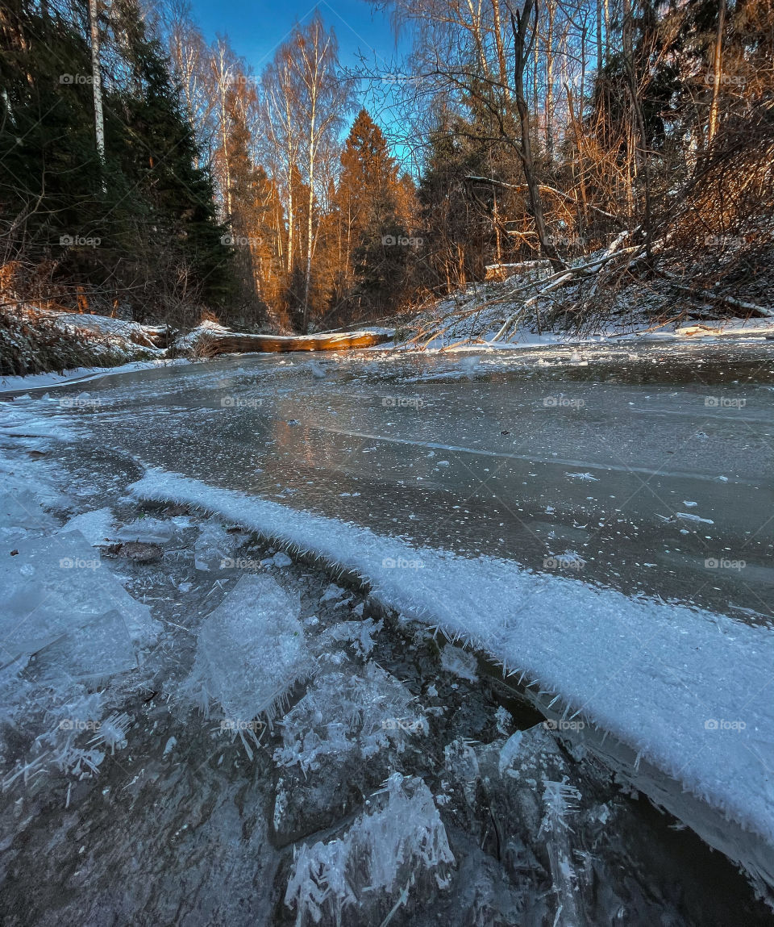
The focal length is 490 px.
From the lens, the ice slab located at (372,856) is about 0.629 metres away.
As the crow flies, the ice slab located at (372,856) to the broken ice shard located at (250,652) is 0.370 metres.
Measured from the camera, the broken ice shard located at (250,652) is 0.871 metres away.
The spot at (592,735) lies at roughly 0.698 metres from the camera.
